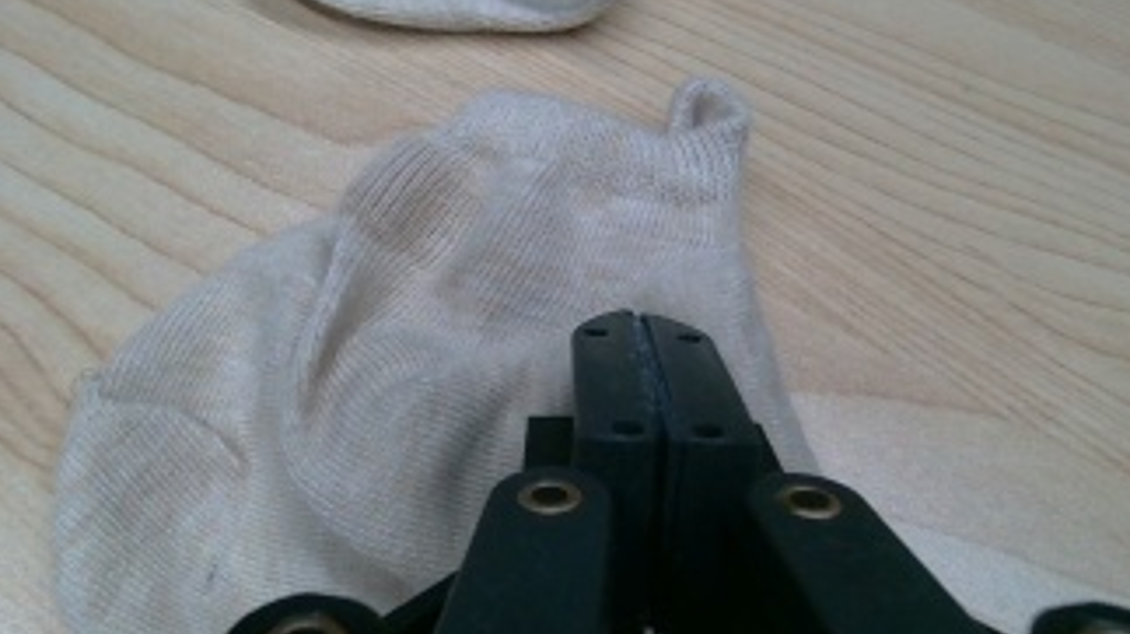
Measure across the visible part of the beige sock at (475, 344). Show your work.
Actual size: about 10.2 cm
Opposite edges: (59, 499), (738, 247)
Apparent size = sqrt((738 - 59)^2 + (499 - 247)^2) = 724 px
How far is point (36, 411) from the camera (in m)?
0.110
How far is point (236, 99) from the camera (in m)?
0.140
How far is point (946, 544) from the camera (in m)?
0.111
